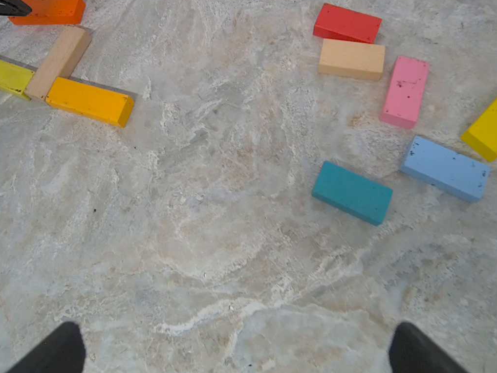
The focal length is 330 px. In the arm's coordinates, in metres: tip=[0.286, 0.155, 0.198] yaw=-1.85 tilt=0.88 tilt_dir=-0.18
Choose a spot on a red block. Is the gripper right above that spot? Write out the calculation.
Red block: pixel (340, 24)
Spot straight below the gripper: (269, 319)
Offset right in the picture ≈ 0.080 m
Offset up in the picture ≈ 0.256 m
Picture right, in the arm's axes = (cos(yaw), sin(yaw)) = (cos(-1.85), sin(-1.85)) = (-0.276, -0.961)
Picture up, in the arm's axes = (-sin(yaw), cos(yaw)) = (0.961, -0.276)
Move = offset right × picture right + offset up × picture up = 0.080 × (-0.276, -0.961) + 0.256 × (0.961, -0.276) = (0.224, -0.148) m
New position = tip + move = (0.286, 0.155) + (0.224, -0.148) = (0.510, 0.007) m
Distance to move = √(0.224² + (-0.148)²) = 0.268 m
Lined up (within 0.02 m)? 0.268 ≥ 0.02, so no
